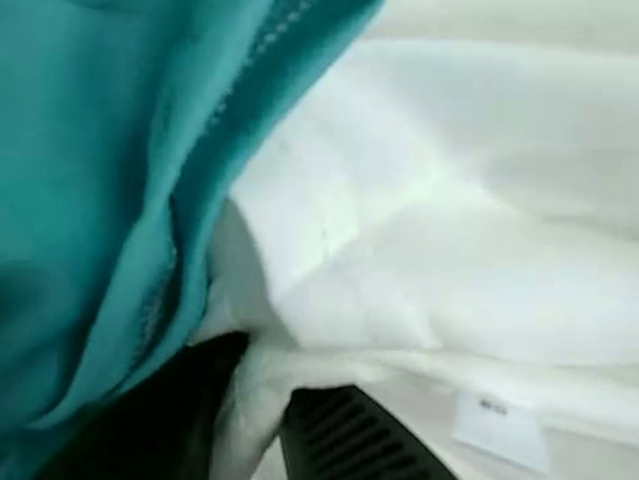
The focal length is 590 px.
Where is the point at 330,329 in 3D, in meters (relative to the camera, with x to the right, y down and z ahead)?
(0.002, 0.016, 0.105)

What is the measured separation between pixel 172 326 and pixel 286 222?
0.083 feet

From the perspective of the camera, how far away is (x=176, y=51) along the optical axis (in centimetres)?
8.3

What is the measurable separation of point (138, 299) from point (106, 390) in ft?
0.068

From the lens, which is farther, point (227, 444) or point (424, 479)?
point (227, 444)

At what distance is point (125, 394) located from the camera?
0.102 m

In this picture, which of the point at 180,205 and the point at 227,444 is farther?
the point at 227,444

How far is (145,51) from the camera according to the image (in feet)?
0.278

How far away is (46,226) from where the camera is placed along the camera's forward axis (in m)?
0.078

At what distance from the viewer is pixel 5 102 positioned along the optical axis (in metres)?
0.078

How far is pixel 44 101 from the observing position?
3.18 inches

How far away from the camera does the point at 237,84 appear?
8.5 centimetres

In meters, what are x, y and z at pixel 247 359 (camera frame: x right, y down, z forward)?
(-0.014, 0.023, 0.111)

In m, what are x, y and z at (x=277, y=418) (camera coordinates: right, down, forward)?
(-0.008, 0.034, 0.112)

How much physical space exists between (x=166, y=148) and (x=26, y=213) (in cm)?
2.0

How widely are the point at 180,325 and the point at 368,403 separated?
3.7 cm

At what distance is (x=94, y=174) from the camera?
84mm

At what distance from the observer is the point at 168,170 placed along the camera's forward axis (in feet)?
0.258

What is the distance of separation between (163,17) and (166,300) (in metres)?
0.043
